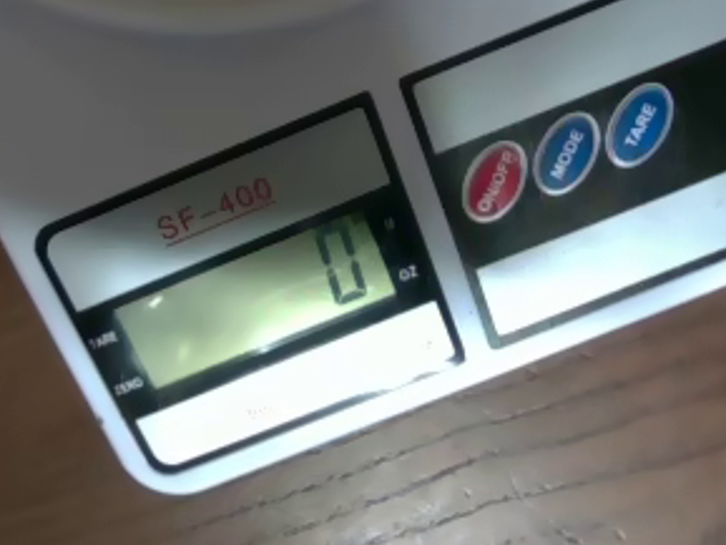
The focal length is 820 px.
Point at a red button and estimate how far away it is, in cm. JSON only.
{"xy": [493, 179], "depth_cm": 15.3}
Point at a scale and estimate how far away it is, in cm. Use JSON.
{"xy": [365, 179], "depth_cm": 15.2}
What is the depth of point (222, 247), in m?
0.154
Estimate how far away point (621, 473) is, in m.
0.187
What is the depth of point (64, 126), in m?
0.146
